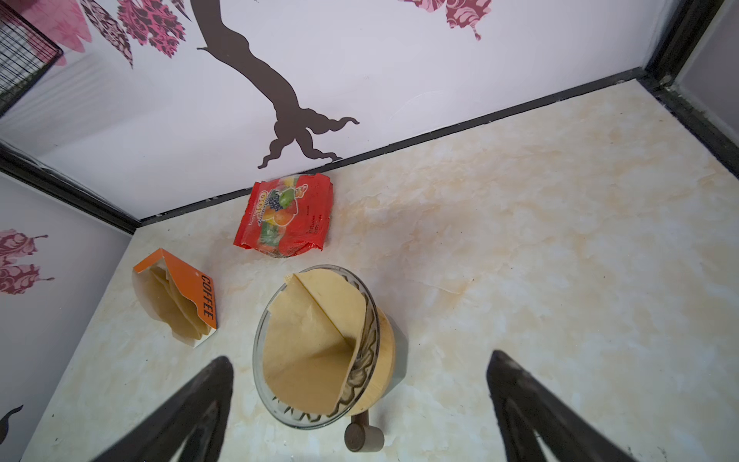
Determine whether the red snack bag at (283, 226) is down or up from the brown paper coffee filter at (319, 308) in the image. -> Up.
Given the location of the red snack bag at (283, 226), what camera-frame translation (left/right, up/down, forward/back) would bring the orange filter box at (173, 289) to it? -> 163 millimetres right, 93 millimetres up, 39 millimetres forward.
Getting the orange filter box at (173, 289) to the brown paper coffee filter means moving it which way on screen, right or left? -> Right.
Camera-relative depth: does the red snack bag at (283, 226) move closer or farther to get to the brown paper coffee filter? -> Closer.
